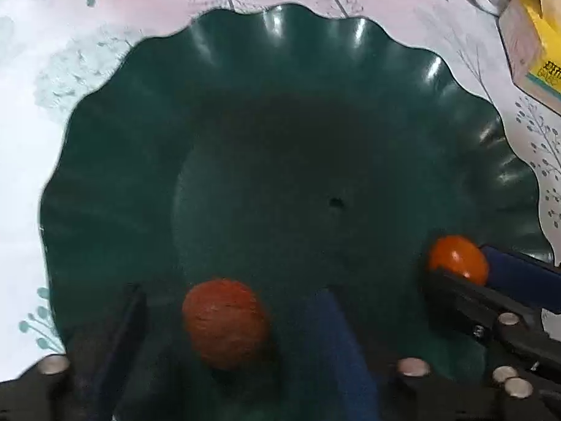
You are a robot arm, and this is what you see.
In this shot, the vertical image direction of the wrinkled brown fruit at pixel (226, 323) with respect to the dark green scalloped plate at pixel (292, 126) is down.
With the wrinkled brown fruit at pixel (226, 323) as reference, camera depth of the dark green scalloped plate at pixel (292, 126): farther.
